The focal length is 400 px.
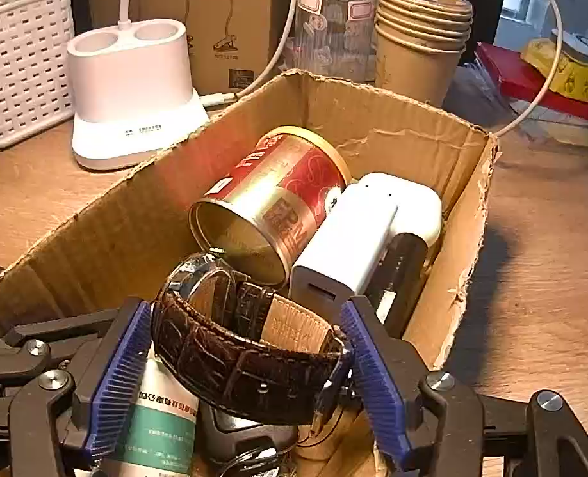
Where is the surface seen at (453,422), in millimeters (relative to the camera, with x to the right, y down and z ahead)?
(33, 38, 69)

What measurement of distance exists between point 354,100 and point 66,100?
0.753 feet

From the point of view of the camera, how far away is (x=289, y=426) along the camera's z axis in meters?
0.127

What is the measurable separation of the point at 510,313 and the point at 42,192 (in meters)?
0.301

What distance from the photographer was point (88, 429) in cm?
6.4

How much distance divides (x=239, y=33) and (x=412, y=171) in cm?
17.3

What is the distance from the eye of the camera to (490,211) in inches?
9.83

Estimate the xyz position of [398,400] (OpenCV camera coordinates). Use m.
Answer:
(0.022, 0.034, 0.076)

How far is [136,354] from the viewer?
0.330ft

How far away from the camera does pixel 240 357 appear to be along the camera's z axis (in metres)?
0.094

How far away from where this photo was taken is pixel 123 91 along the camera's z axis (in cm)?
25.0

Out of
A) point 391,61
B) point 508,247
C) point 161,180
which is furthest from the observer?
point 391,61

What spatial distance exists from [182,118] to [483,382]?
0.849 feet

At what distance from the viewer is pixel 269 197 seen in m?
0.161

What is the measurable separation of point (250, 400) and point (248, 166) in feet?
0.351

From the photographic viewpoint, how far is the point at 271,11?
26.5cm

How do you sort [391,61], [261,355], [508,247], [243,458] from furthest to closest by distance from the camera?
1. [391,61]
2. [508,247]
3. [243,458]
4. [261,355]

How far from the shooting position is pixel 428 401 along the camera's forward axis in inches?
3.05

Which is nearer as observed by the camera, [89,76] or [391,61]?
[89,76]

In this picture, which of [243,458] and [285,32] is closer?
[243,458]

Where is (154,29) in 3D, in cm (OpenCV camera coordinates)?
(-10.4, -16.0, 25.8)

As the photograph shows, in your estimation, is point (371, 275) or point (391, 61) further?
point (391, 61)

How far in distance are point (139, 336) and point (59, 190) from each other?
18.0cm
